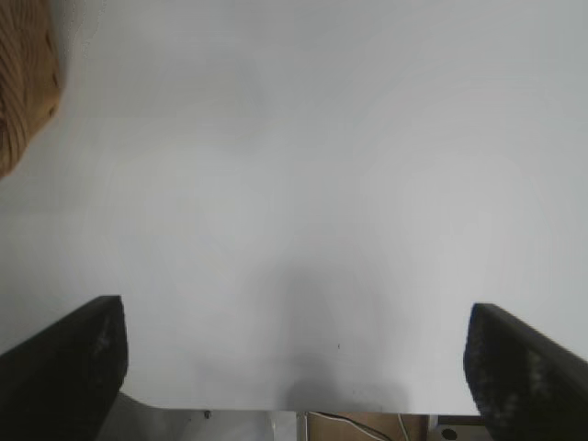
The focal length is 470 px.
* **the spot at pixel <341, 251> camera range:** 13.4 inches.
* **the spot at pixel <426, 138> camera range:** 12.3 inches.
* **the spot at pixel <576, 143> camera range:** 12.3 inches.
* **the spot at pixel <367, 201> camera range:** 12.9 inches.
